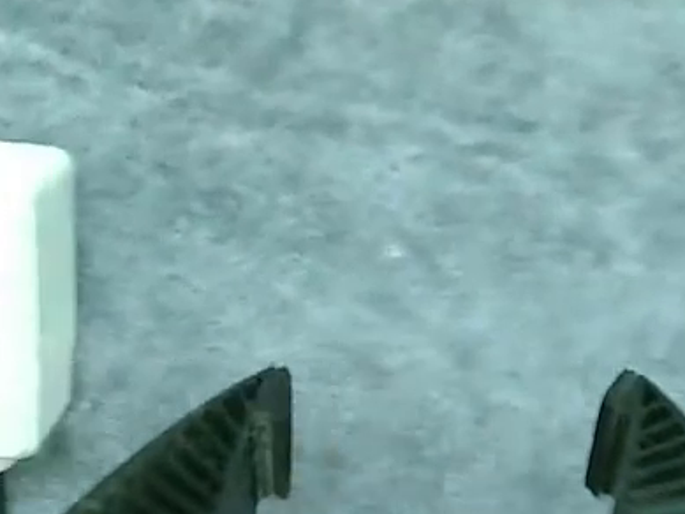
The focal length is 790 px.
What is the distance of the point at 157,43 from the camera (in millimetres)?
130

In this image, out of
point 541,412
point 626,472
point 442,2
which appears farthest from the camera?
point 541,412

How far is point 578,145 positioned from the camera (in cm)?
13.6

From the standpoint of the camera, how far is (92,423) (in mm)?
149

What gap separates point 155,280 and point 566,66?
0.262 ft

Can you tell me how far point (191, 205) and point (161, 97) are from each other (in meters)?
0.02

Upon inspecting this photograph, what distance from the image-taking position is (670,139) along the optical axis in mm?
136

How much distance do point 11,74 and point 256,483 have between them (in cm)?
7.7

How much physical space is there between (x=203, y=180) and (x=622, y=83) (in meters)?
0.07

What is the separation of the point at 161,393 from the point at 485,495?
2.56 inches

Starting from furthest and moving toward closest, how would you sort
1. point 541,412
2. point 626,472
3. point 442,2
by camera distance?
point 541,412 → point 442,2 → point 626,472

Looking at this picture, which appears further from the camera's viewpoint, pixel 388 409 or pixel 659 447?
pixel 388 409

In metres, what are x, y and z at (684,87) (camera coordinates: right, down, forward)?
(0.058, -0.029, 0.134)

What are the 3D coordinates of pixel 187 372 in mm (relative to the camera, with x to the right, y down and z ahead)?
(-28, 21, 146)

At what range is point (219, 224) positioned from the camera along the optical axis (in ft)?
0.46

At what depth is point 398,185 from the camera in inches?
5.41

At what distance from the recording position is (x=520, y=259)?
14.1 cm

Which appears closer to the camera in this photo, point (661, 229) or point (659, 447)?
point (659, 447)

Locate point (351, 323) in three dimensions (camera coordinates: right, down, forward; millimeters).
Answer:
(2, 12, 144)

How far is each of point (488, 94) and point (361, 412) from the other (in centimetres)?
6.2

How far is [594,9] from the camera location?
0.13 meters

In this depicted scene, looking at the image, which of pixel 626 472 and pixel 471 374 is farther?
pixel 471 374

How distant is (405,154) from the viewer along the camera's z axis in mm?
136
